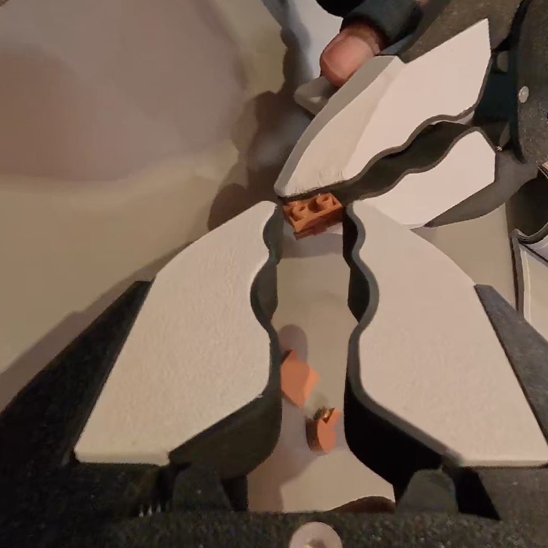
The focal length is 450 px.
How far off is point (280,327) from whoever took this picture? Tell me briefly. The depth of point (280,327) is 18.4 cm.
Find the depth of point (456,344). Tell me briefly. From the lens, point (456,344) is about 8.0 cm away.
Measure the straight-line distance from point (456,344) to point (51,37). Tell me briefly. A string stretched from point (456,344) to point (51,37) would measure 19.2 cm.
